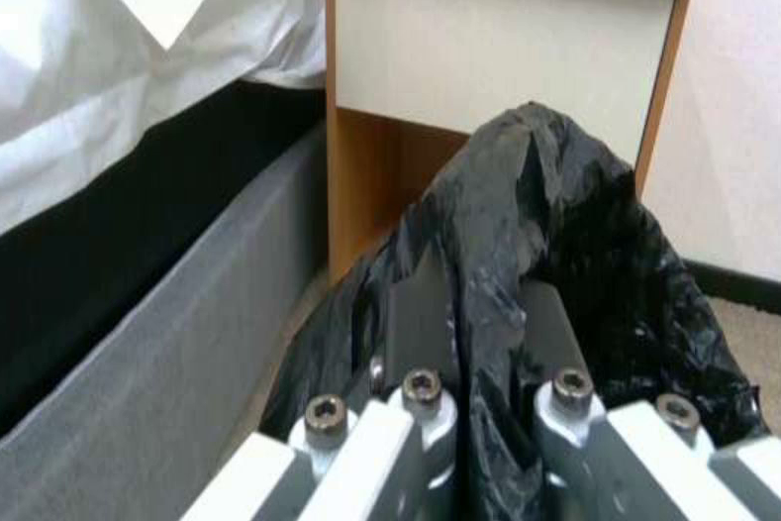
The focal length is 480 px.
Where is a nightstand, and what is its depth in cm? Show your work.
Position in the image: (456, 26)
Edge pixels: (327, 100), (663, 100)
Size in the image = 663 - 327 = 336 px
Actual size ~ 40.0 cm
Distance from the camera = focal length * actual size / size in the image = 480 * 40.0 / 336 = 57.1 cm
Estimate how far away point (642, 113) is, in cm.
52.8
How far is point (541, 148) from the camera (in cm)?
14.6
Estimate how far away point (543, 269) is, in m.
0.130
